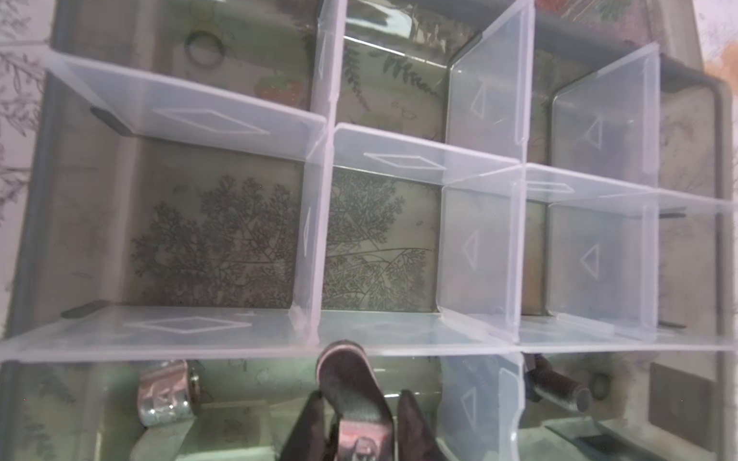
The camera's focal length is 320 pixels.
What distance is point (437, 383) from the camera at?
~6.6 in
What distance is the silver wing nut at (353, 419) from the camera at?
~3.5 in
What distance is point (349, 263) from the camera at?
~6.0 in
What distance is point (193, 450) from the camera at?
~5.3 in
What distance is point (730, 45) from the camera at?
~9.9 in
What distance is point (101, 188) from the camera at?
~5.0 in
